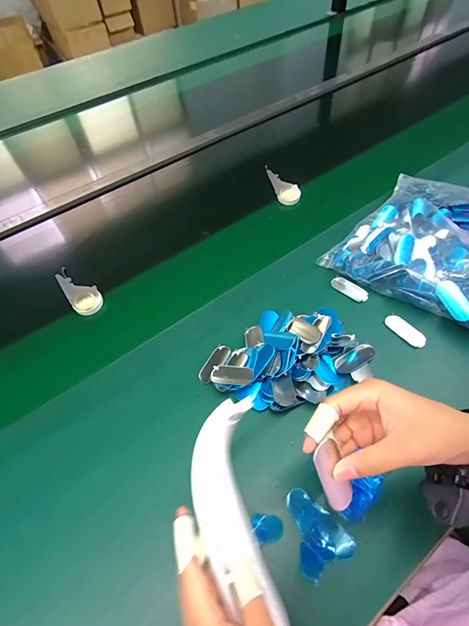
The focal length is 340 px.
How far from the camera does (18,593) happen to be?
0.348 m

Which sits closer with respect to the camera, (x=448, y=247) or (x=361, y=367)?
(x=361, y=367)

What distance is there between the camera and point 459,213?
1.893 feet

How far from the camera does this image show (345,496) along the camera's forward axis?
0.273 m

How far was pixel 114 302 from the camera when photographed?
1.848 feet

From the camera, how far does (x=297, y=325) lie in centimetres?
45.6

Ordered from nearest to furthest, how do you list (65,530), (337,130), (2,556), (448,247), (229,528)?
(229,528) → (2,556) → (65,530) → (448,247) → (337,130)

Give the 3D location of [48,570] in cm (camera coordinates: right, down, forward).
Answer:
(-20.4, 28.2, 37.4)

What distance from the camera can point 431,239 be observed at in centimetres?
51.5

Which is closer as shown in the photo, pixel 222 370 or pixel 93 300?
pixel 222 370

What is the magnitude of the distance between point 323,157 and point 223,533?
6.146 ft

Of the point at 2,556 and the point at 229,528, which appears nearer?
the point at 229,528

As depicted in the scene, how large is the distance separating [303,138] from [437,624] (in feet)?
6.270

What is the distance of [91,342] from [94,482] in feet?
0.675

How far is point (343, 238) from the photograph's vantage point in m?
0.568

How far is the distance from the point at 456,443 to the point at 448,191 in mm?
467

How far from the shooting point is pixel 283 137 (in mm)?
1841

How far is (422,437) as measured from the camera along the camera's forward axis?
0.844 feet

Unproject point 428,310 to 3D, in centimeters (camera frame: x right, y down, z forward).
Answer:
(27.2, -0.4, 47.9)

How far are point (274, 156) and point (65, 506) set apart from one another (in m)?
1.983

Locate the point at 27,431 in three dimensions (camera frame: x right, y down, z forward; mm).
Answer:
(-270, 154, 443)

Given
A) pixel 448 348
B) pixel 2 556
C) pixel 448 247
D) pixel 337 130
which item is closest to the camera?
pixel 2 556

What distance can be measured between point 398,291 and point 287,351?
19.4 cm
